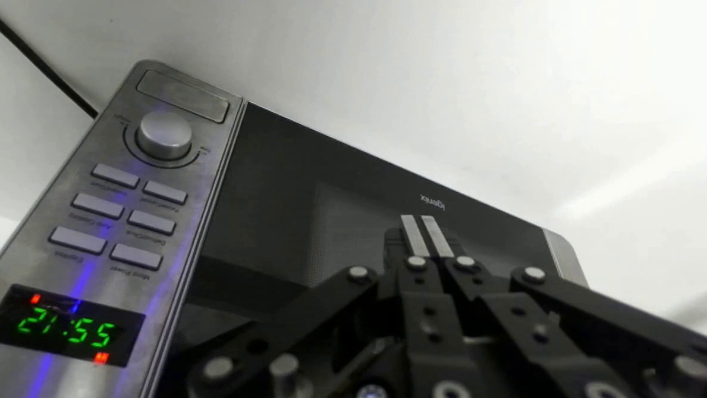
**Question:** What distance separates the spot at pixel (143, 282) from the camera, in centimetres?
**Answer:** About 19.6 cm

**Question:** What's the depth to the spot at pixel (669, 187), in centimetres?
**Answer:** About 40.3 cm

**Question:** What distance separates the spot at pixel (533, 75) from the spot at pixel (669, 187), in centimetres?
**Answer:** About 20.5 cm

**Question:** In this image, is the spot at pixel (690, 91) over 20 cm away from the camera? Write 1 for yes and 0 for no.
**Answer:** 1

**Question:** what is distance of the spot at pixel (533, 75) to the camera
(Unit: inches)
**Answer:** About 12.3 in

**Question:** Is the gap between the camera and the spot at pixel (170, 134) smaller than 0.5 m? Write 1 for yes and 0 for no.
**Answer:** 1

